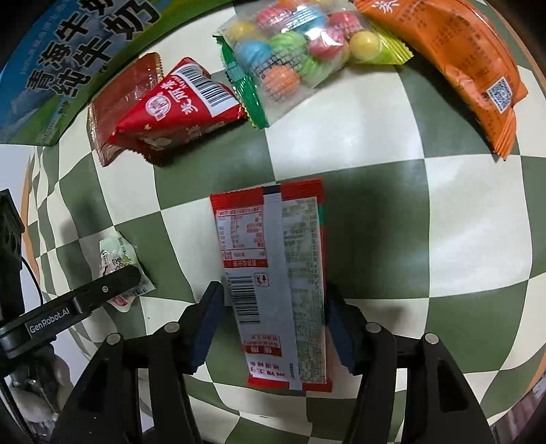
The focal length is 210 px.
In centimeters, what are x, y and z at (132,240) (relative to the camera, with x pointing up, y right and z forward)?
(-0.7, -10.5, 13.2)

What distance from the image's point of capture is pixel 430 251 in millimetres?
83

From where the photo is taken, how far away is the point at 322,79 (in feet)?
0.249

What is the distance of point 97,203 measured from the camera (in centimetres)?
12.6

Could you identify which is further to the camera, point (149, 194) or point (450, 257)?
point (149, 194)

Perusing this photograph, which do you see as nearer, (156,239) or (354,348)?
(354,348)

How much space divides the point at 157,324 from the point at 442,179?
0.216 m

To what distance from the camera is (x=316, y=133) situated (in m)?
0.087

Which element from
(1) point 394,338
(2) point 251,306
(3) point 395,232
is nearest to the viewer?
(1) point 394,338

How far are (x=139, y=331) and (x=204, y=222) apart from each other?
5.68 inches

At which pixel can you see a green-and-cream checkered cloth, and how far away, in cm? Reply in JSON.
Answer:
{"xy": [444, 205], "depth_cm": 7.6}

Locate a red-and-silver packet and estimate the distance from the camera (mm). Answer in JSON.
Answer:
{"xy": [276, 283], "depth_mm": 103}

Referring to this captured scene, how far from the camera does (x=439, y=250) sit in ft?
0.266

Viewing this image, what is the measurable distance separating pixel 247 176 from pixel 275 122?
0.030 m

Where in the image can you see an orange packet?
(454, 65)

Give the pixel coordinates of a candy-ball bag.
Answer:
(300,58)

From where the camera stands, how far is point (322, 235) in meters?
0.094

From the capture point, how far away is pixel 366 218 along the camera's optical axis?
0.296ft

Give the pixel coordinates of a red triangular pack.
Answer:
[171, 113]

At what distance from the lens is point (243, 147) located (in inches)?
3.86

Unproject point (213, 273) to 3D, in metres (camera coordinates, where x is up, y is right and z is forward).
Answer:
(-0.024, -0.035, 0.117)

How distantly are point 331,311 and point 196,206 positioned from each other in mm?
89
